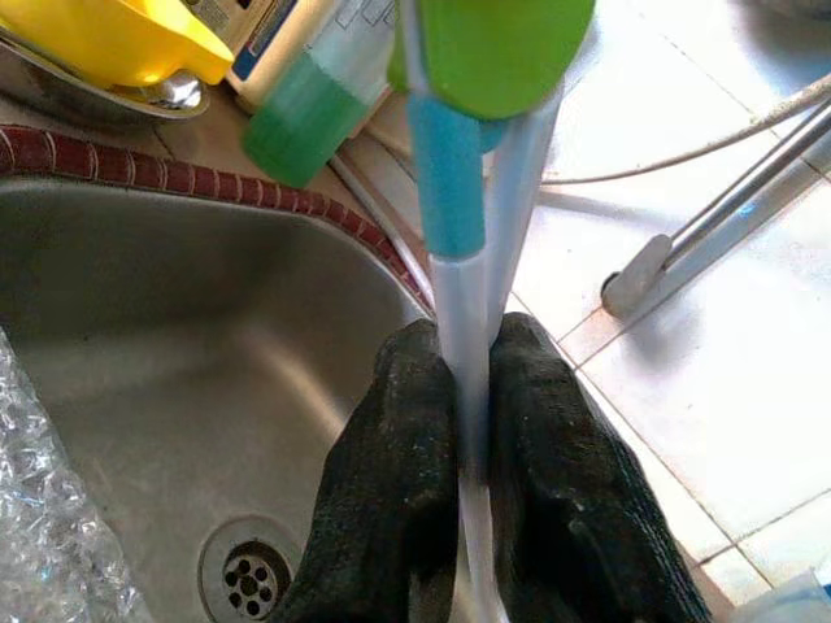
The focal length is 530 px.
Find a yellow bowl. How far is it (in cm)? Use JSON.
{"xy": [117, 42], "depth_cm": 24.6}
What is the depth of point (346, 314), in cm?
45.7
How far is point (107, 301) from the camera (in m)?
0.316
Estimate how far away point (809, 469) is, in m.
0.409
